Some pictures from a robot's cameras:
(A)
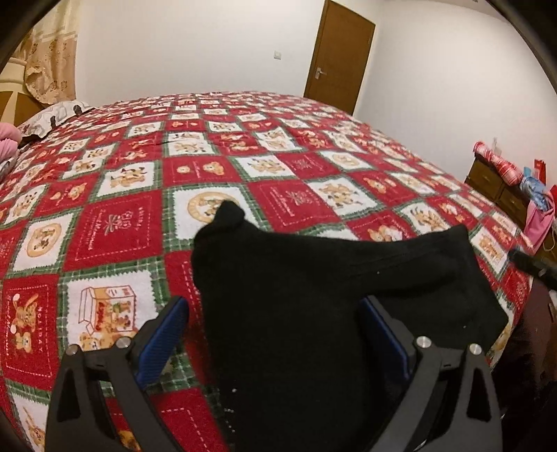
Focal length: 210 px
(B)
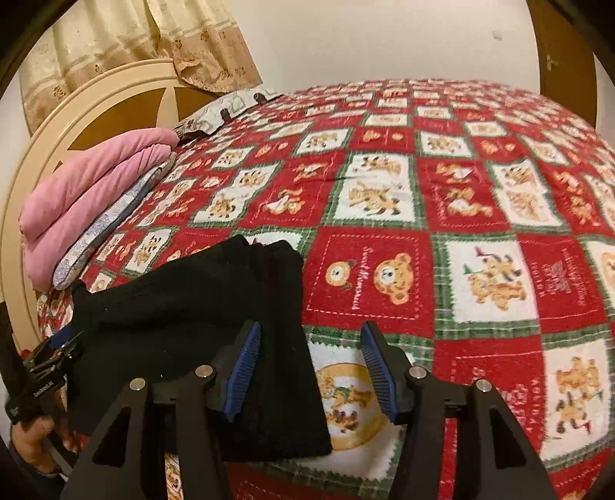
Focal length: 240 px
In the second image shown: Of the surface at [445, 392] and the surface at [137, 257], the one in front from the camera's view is the surface at [445, 392].
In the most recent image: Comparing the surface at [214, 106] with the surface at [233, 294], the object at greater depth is the surface at [214, 106].
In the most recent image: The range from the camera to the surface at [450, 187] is 0.21 meters.
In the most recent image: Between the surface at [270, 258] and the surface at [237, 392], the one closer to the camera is the surface at [237, 392].
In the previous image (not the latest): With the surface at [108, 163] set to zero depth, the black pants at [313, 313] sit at -0.14 meters.
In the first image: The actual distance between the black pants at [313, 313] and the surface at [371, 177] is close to 0.30 meters.
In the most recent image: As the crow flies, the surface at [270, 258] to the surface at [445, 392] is 0.14 meters.
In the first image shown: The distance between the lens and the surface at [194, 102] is 0.67 meters.
